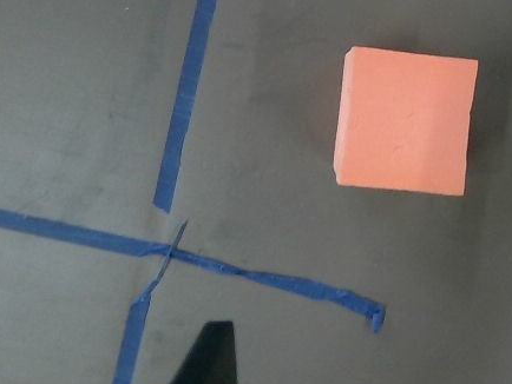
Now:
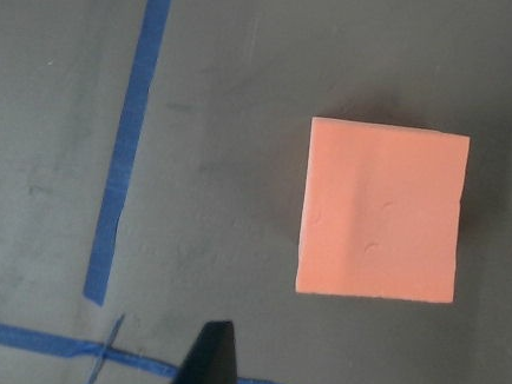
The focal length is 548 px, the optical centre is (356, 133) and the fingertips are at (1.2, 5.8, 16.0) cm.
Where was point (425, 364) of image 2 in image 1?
[439, 266]
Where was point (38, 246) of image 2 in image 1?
[116, 163]
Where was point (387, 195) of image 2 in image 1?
[411, 107]
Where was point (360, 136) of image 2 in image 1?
[389, 60]
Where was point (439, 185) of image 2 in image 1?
[453, 99]
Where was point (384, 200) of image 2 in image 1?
[408, 112]
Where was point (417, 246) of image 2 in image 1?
[435, 149]
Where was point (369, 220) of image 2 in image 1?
[397, 127]
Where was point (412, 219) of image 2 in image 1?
[431, 127]
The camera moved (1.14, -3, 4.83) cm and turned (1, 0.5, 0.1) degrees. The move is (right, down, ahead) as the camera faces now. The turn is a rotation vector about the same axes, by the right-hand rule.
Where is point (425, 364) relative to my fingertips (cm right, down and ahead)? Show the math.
In image 1: (439, 266)
Lens distortion: small
Without the rotation = (439, 266) rotated by (-1, -0.5, -0.1) degrees = (435, 276)
Parallax in y = 276 − 364 = -88 px
Pixels from centre = 276 − 133 = 143 px
Depth = (focal length × move down − pixels from centre × move ahead) ÷ parallax = (548 × (-3) − 143 × 4.83) ÷ (-88) = (-1644 − 690.69) ÷ (-88) = -2334.69 ÷ (-88) = 26.5 cm
Right of the camera = (x − centre x) × depth ÷ focal length = (425 − 356) × 26.5 ÷ 548 = 3.3 cm
Down from the camera = (y − centre y) × depth ÷ focal length = (364 − 133) × 26.5 ÷ 548 = 11.2 cm
Offset = (right, down, depth) − fingertips = (3.3, 11.2, 26.5) − (1.2, 5.8, 16.0) = (2.1, 5.4, 10.5) cm
Would closing now pinch that exact spot? no
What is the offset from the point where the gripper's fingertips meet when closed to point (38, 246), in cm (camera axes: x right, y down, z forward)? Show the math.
In image 1: (116, 163)
Lens distortion: small
Without the rotation = (116, 163) rotated by (-1, -0.5, -0.1) degrees = (110, 173)
Parallax in y = 173 − 246 = -73 px
Pixels from centre = 173 − 133 = 40 px
Depth = (focal length × move down − pixels from centre × move ahead) ÷ parallax = (548 × (-3) − 40 × 4.83) ÷ (-73) = (-1644 − 193.2) ÷ (-73) = -1837.2 ÷ (-73) = 25.2 cm
Right of the camera = (x − centre x) × depth ÷ focal length = (38 − 356) × 25.2 ÷ 548 = -14.6 cm
Down from the camera = (y − centre y) × depth ÷ focal length = (246 − 133) × 25.2 ÷ 548 = 5.2 cm
Offset = (right, down, depth) − fingertips = (-14.6, 5.2, 25.2) − (1.2, 5.8, 16.0) = (-15.8, -0.6, 9.2) cm
Would closing now pinch that exact spot? no
